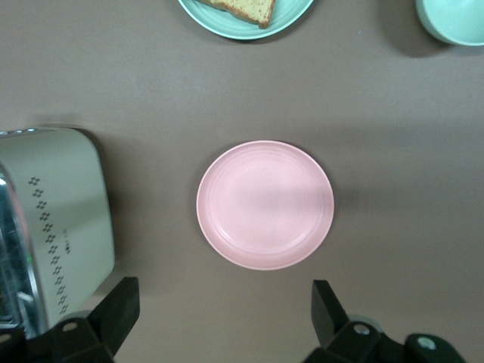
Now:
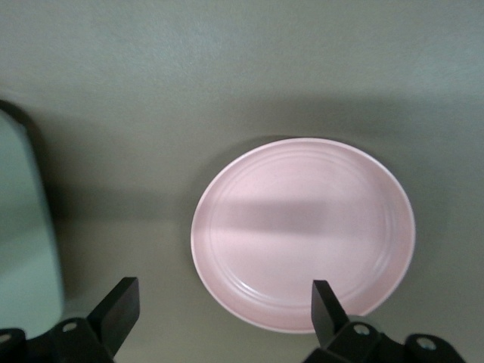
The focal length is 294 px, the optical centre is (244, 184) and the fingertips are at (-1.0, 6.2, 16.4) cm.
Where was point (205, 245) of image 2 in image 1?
[206, 213]
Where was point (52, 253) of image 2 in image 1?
[109, 228]
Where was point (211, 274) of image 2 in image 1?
[210, 232]
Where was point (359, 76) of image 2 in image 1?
[290, 104]
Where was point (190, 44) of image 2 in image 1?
[192, 90]
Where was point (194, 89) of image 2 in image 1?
[195, 116]
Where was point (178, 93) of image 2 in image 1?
[185, 119]
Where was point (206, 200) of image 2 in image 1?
[204, 182]
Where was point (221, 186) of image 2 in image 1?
[214, 173]
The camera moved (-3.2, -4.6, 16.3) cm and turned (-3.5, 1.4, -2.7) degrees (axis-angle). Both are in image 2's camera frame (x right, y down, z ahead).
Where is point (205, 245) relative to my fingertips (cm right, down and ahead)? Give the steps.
Match in image 1: (206, 213)
Lens distortion: small
With the camera's turn undone = (206, 213) rotated by (3.5, -1.4, 2.7) degrees = (198, 193)
Disparity in y = 193 - 245 = -52 px
Pixels from centre = 193 - 184 = 9 px
Depth = (focal length × move down - pixels from centre × move ahead) / disparity = (294 × (-4.6) - 9 × 16.3) / (-52) = (-1352.4 - 146.7) / (-52) = -1499.1 / (-52) = 28.8 cm
Right of the camera = (x - centre x) × depth / focal length = (205 - 244) × 28.8 / 294 = -3.8 cm
Down from the camera = (y - centre y) × depth / focal length = (245 - 184) × 28.8 / 294 = 6.0 cm
From the fingertips = (right, down, depth) - fingertips = (-3.8, 6.0, 28.8) - (-1.0, 6.2, 16.4) = (-2.8, -0.2, 12.4) cm
If I closed now, would that point be between the fingertips? no
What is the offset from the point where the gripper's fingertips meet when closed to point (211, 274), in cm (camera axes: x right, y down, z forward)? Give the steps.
Match in image 1: (210, 232)
Lens distortion: small
With the camera's turn undone = (210, 232) rotated by (3.5, -1.4, 2.7) degrees = (201, 212)
Disparity in y = 212 - 274 = -62 px
Pixels from centre = 212 - 184 = 28 px
Depth = (focal length × move down - pixels from centre × move ahead) / disparity = (294 × (-4.6) - 28 × 16.3) / (-62) = (-1352.4 - 456.4) / (-62) = -1808.8 / (-62) = 29.2 cm
Right of the camera = (x - centre x) × depth / focal length = (211 - 244) × 29.2 / 294 = -3.3 cm
Down from the camera = (y - centre y) × depth / focal length = (274 - 184) × 29.2 / 294 = 8.9 cm
From the fingertips = (right, down, depth) - fingertips = (-3.3, 8.9, 29.2) - (-1.0, 6.2, 16.4) = (-2.3, 2.7, 12.8) cm
If I closed now, would that point be between the fingertips? no
